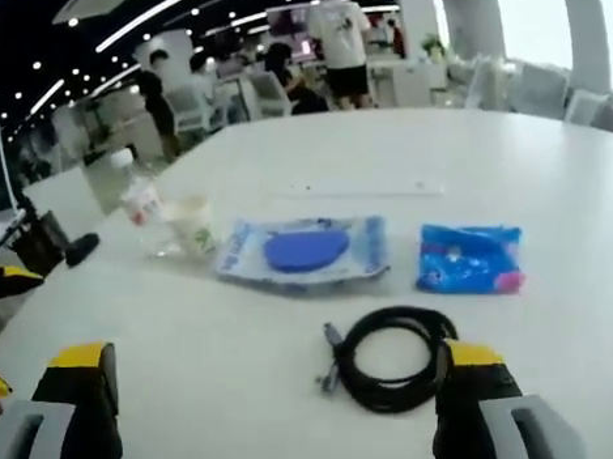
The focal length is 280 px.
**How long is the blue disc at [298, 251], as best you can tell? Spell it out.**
Ten centimetres

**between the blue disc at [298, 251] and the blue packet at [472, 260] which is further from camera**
The blue disc

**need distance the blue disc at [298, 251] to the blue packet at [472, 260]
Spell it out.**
Twenty-one centimetres

